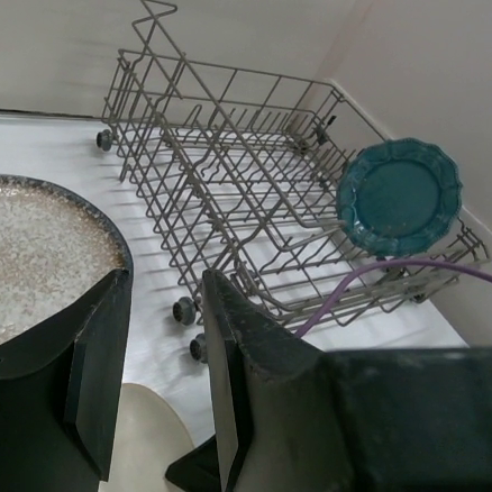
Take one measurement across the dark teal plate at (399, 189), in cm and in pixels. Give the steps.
Physical size ≈ 19.4 cm
Edge pixels: (337, 198), (459, 198)
Apparent size = 459 - 337 = 122 px
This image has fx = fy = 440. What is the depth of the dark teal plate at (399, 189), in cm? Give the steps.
Depth = focal length · physical size / apparent size = 440 · 19.4 / 122 = 70.0 cm
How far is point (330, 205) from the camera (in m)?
0.87
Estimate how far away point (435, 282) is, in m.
0.75
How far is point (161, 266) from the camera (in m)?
0.61
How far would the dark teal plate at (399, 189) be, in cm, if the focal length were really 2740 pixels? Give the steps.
Depth = focal length · physical size / apparent size = 2740 · 19.4 / 122 = 435.7 cm
